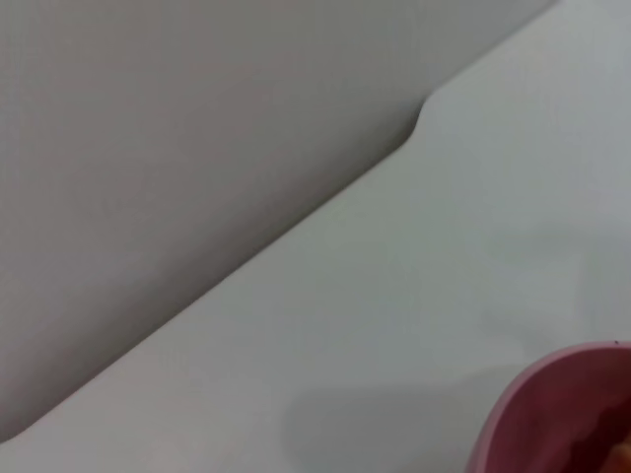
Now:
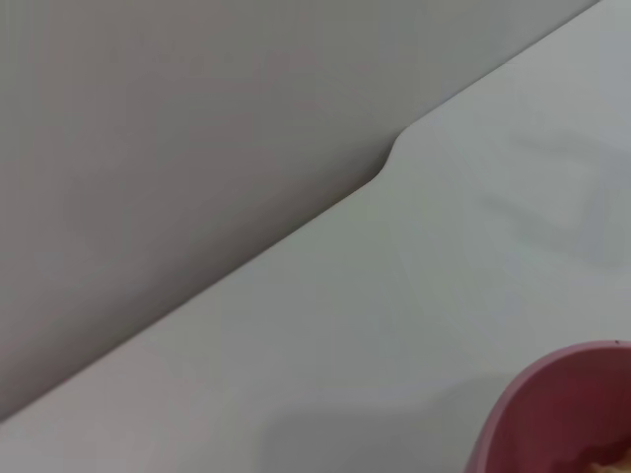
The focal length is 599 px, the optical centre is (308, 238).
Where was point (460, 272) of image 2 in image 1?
[502, 234]
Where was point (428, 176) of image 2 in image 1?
[460, 139]
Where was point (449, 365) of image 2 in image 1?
[498, 329]
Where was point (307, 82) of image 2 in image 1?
[332, 46]
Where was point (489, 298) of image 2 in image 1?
[535, 258]
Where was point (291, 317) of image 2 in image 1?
[330, 290]
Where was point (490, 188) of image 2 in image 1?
[526, 147]
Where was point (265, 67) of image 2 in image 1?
[291, 32]
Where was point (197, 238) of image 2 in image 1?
[228, 216]
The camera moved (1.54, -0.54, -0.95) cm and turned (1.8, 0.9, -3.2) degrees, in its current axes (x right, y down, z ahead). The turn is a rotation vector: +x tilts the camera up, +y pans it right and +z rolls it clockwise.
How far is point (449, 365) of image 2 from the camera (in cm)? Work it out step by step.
Same point in image 1: (498, 329)
Lens distortion: small
Without the rotation = (498, 329) rotated by (-1.8, -0.9, 3.2) degrees = (483, 358)
Shift in x = 483 - 449 = 34 px
Pixels from centre = 483 - 308 = 175 px
Depth = (focal length * move right - pixels from centre * move ahead) / shift = (599 * 1.54 - 175 * (-0.95)) / 34 = (922.46 - (-166.25)) / 34 = 1088.71 / 34 = 32.0 cm
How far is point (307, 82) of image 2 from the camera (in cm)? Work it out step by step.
Same point in image 1: (332, 46)
Lens distortion: small
Without the rotation = (332, 46) rotated by (-1.8, -0.9, 3.2) degrees = (332, 68)
Shift in x = 332 - 307 = 25 px
Pixels from centre = 332 - 308 = 24 px
Depth = (focal length * move right - pixels from centre * move ahead) / shift = (599 * 1.54 - 24 * (-0.95)) / 25 = (922.46 - (-22.8)) / 25 = 945.26 / 25 = 37.8 cm
